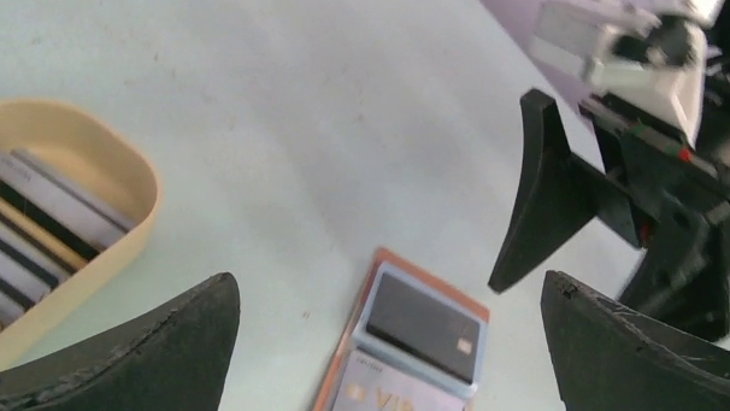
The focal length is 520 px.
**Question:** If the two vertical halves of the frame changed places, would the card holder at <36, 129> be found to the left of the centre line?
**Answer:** no

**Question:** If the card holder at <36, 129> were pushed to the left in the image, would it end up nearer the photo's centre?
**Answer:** no

